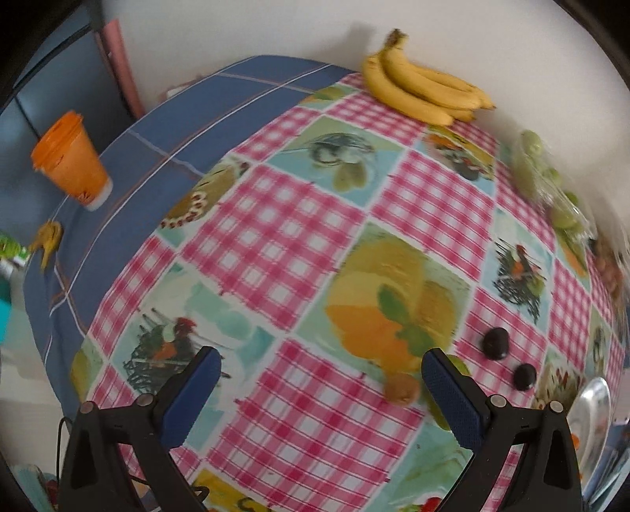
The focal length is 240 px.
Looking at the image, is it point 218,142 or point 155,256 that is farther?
point 218,142

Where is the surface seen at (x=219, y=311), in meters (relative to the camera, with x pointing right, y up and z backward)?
(-0.075, -0.026, -0.171)

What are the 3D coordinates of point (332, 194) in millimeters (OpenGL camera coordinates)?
(12, 76, -213)

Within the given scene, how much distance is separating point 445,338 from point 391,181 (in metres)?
0.158

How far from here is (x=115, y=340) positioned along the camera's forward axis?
15.3 centimetres

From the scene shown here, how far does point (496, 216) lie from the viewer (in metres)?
0.219

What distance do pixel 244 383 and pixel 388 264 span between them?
143 millimetres

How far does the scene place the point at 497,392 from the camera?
0.502 feet

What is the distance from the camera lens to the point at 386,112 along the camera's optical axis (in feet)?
0.920

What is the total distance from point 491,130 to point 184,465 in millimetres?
598

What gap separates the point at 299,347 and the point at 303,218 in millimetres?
107

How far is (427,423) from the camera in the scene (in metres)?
0.146

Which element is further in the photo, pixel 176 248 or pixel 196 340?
pixel 176 248

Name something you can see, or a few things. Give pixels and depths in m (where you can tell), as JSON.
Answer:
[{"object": "small brown fruit", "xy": [401, 388], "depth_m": 0.137}, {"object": "orange cup", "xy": [71, 160]}]

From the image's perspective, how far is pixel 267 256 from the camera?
0.623 feet

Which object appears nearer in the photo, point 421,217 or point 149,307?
point 149,307

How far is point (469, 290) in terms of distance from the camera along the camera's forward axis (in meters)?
0.186

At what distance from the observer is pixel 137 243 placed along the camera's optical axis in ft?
0.623
